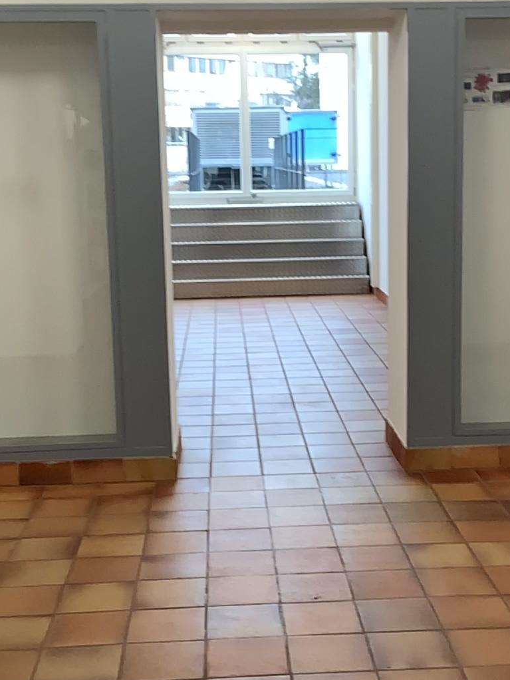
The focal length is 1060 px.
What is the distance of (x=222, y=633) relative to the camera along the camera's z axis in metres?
3.41

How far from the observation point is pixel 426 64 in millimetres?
4895

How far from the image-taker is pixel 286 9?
16.0ft

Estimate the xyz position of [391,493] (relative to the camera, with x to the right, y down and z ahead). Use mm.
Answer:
(608, 681, 4717)

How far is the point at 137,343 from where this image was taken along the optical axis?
196 inches

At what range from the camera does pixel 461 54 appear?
4.86m

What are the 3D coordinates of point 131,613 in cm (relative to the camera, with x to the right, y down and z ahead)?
(-41, 91, 358)

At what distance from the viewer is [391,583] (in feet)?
12.3

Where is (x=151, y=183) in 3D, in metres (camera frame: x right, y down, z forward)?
(-0.47, -0.72, 4.87)

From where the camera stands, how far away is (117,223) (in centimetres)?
489

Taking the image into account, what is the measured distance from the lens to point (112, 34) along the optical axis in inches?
188

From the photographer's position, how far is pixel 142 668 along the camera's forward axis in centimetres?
319
